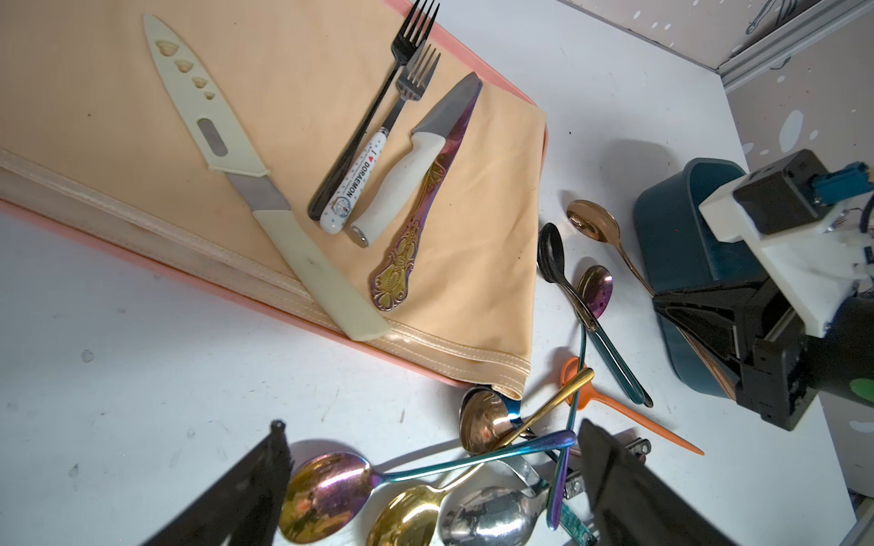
[INFO] the spoon at (x=590, y=217) along-axis offset from fingertips: 0.240m.
[INFO] the white-handled knife at (x=216, y=131) along-axis offset from fingertips: 0.139m.
[INFO] in-plane offset from the gripper axis to the white-handled knife at (x=216, y=131): 0.133m left and 0.073m up.
[INFO] sideways move to the spoon at (x=590, y=217): 0.159m right.
